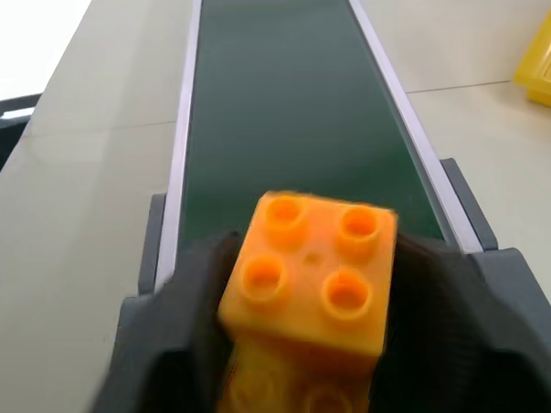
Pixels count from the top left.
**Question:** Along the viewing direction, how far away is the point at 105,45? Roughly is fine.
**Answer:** about 34cm

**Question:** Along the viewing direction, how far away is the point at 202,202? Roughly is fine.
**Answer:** about 11cm

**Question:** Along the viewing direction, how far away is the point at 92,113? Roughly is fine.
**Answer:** about 27cm

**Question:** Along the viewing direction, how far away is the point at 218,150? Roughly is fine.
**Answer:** about 13cm

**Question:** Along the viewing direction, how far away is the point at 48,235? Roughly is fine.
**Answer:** about 21cm

